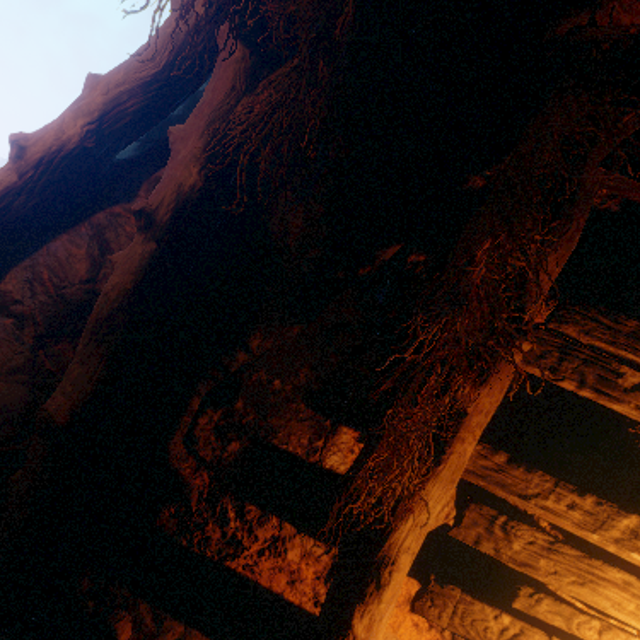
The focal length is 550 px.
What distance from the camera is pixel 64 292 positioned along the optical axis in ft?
11.5

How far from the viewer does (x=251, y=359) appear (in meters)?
3.62

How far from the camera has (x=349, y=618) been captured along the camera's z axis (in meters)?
2.60

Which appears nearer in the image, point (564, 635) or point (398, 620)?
point (564, 635)

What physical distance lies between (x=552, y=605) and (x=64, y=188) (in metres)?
3.86

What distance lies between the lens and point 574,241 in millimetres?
3004

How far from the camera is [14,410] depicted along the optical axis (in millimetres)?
3408

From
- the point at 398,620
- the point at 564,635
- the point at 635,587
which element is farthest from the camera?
the point at 398,620

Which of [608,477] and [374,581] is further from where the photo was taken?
[608,477]

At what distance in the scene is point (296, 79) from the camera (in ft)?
8.63

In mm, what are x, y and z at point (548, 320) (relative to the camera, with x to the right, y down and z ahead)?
(1266, 19, 3199)

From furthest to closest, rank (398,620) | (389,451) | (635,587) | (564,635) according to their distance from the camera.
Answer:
(398,620) > (564,635) > (635,587) > (389,451)

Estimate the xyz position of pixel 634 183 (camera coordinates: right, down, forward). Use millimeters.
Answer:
(1581, -671, 3026)

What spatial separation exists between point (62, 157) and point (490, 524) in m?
3.39

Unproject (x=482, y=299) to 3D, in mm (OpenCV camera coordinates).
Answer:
(753, -81, 2679)

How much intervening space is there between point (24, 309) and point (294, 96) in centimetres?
220

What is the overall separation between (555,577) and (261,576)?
1766 mm

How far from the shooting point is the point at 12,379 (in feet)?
11.3

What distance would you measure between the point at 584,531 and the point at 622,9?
261cm

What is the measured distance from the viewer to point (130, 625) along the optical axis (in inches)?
133

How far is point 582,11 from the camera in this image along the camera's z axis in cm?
298

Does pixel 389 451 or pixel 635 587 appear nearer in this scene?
pixel 389 451

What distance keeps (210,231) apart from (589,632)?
3.13 m
